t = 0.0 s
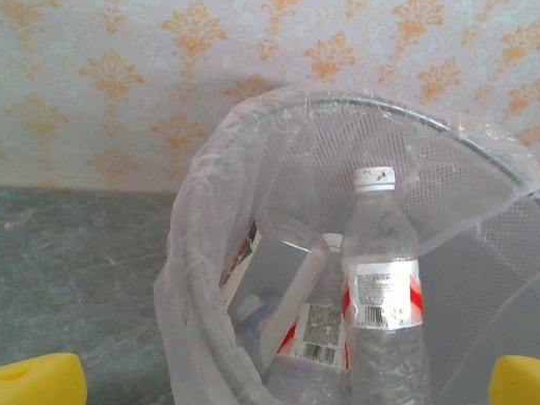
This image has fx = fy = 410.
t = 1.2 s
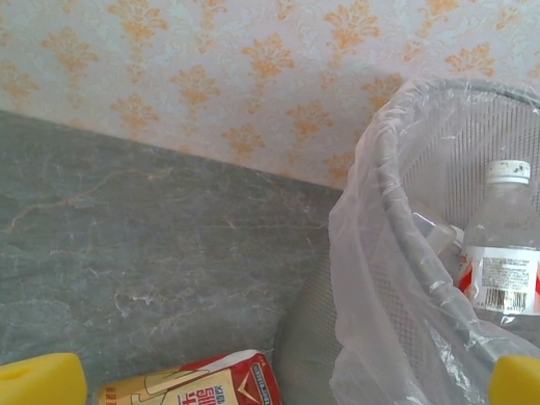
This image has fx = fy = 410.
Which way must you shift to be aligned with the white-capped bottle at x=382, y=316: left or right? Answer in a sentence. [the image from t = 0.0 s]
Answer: It's right for the white-capped bottle at x=382, y=316.
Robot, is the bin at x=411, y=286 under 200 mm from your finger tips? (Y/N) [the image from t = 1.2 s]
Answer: Y
